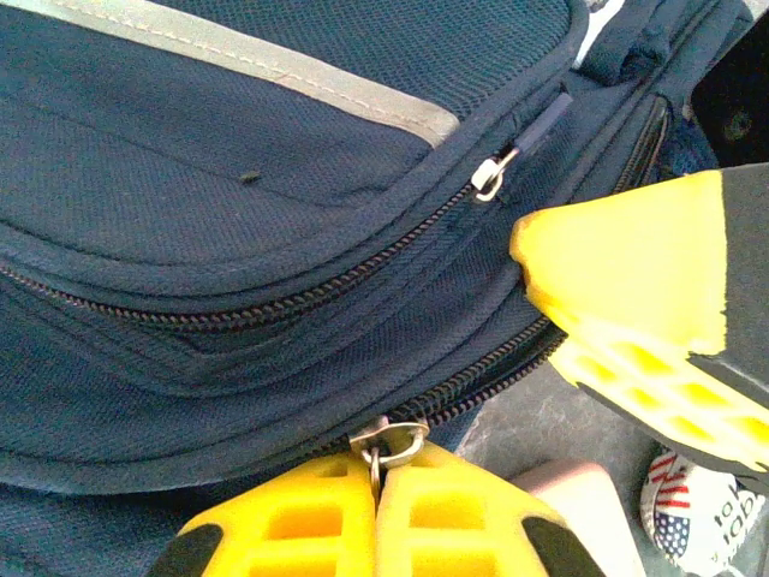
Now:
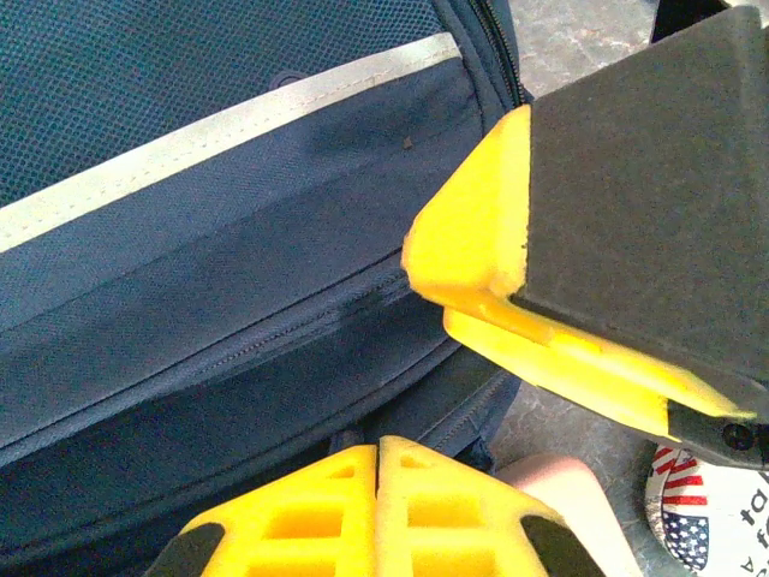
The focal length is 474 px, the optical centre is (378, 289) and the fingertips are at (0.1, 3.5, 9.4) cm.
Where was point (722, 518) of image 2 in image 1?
[700, 519]
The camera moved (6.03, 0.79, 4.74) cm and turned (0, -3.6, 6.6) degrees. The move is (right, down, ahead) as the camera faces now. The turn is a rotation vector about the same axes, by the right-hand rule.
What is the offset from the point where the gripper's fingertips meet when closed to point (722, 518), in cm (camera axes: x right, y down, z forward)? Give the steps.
Same point in image 1: (700, 519)
Lens distortion: small
Without the rotation = (700, 519) rotated by (0, 3.6, -6.6) degrees = (772, 488)
Parallax in x = 772 - 722 = 50 px
Pixels from centre = 772 - 378 = 394 px
Depth = (focal length * move right - pixels from centre * move ahead) / parallax = (474 * 6.03 - 394 * 4.74) / 50 = (2858.22 - 1867.56) / 50 = 990.66 / 50 = 19.8 cm
Right of the camera ~ 14.5 cm
Down from the camera ~ 9.7 cm
From the fingertips = (right, down, depth) - fingertips = (14.5, 9.7, 19.8) - (0.1, 3.5, 9.4) = (14.4, 6.2, 10.4) cm
Between the fingers? no
